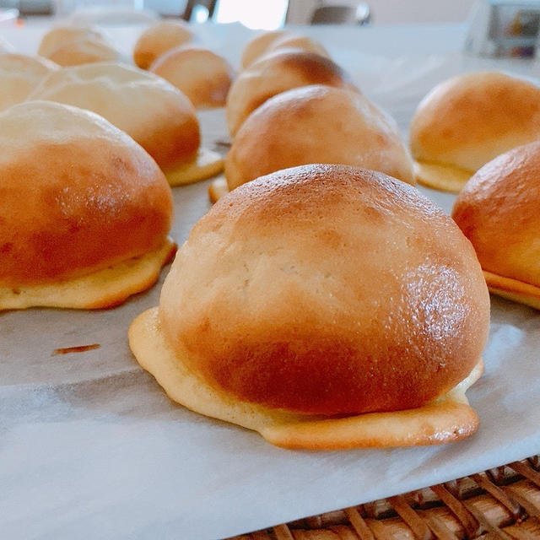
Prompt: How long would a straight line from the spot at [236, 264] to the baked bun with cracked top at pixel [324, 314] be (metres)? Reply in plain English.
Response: The real-world distance between the spot at [236, 264] and the baked bun with cracked top at pixel [324, 314] is approximately 0.027 metres.

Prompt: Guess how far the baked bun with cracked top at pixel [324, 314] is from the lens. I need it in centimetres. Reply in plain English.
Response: The distance between the lens and the baked bun with cracked top at pixel [324, 314] is 23.4 centimetres.

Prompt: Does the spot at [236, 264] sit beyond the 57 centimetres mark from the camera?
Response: no

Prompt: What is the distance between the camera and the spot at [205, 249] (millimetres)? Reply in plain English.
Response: Along the camera's viewing axis, the spot at [205, 249] is 253 millimetres out.

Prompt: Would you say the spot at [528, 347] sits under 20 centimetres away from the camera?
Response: no

